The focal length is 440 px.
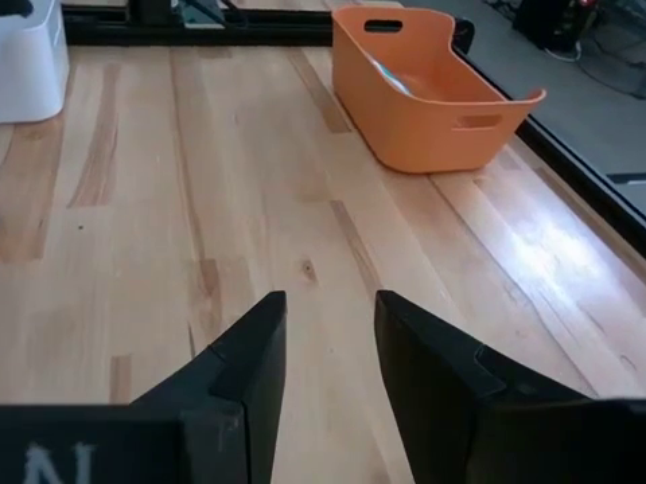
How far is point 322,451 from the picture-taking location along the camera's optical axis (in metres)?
0.220

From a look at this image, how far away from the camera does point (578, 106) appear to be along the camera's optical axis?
254.3cm

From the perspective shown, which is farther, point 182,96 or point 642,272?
point 182,96

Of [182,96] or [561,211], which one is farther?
[182,96]

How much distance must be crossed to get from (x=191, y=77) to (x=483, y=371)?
18.64 inches

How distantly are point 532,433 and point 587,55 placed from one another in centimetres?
372.8

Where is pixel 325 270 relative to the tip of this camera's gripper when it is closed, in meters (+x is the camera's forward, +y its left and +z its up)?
(0.194, 0.003, -0.002)

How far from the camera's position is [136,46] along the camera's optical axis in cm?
49.9

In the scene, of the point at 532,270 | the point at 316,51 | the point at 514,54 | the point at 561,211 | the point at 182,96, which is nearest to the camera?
the point at 532,270

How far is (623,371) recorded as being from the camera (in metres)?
0.284

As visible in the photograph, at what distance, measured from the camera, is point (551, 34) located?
3.033 m

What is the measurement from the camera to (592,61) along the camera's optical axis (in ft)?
9.880

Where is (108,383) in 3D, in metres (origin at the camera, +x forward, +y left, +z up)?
(0.224, 0.114, -0.075)

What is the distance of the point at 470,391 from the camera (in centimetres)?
6.4

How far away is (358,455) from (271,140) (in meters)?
0.279

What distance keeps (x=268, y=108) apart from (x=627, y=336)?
1.170 feet

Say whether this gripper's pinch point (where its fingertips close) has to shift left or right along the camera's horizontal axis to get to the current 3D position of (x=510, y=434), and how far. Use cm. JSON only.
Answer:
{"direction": "right", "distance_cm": 1.9}

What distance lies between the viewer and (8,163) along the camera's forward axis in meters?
0.329

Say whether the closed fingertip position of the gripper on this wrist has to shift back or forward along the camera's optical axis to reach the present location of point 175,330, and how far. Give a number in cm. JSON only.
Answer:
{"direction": "forward", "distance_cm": 14.4}

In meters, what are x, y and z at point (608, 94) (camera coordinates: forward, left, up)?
(2.712, -1.724, 0.892)

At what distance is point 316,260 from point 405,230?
8.1 cm

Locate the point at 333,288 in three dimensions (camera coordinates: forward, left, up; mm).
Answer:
(294, -6, -31)

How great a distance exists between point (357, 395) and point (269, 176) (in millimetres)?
196

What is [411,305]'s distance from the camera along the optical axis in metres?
0.098

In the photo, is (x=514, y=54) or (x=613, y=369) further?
(x=514, y=54)

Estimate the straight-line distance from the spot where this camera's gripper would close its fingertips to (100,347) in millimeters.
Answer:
187

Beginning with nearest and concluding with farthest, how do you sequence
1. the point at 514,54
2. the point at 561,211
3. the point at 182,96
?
the point at 561,211
the point at 182,96
the point at 514,54
